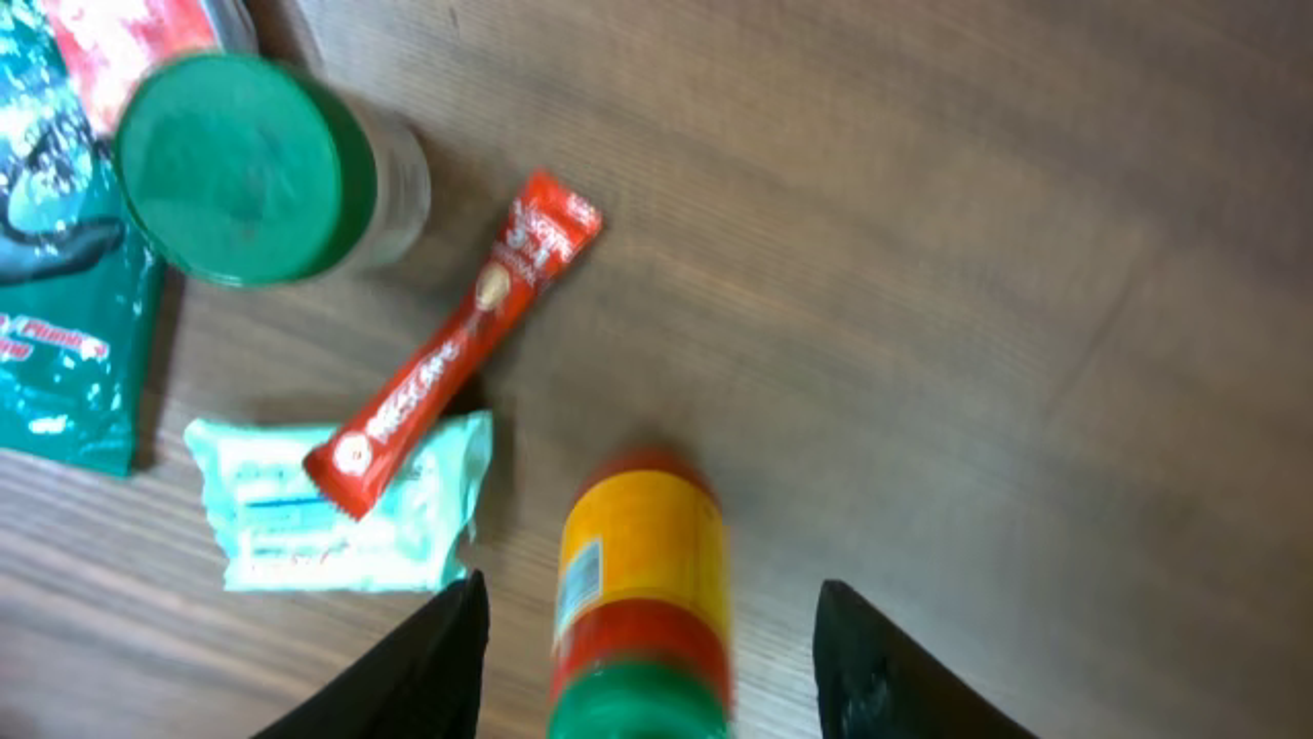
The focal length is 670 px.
### Determine whether the green-capped container at (271, 173) is narrower than 6 inches. Answer yes or no.
Yes

### depth from camera for the green-capped container at (271, 173)
In inches, please. Round it. Just the number.
7

### Between the red stick-shaped coffee sachet at (554, 224) and the green-capped container at (271, 173), how far is it? In inches, please. Round it. Just the number.
4

